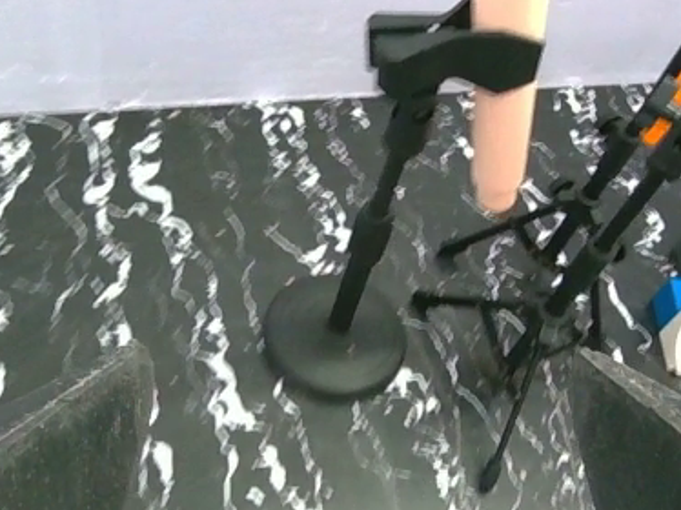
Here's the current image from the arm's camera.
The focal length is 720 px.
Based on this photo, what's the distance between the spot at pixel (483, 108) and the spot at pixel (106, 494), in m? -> 0.299 meters
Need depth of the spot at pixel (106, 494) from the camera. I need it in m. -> 0.126 meters
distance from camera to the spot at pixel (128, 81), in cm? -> 64.2 centimeters
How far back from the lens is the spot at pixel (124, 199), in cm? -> 59.4 centimeters
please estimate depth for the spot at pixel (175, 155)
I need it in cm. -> 63.5 centimeters
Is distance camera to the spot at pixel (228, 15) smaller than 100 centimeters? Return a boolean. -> True
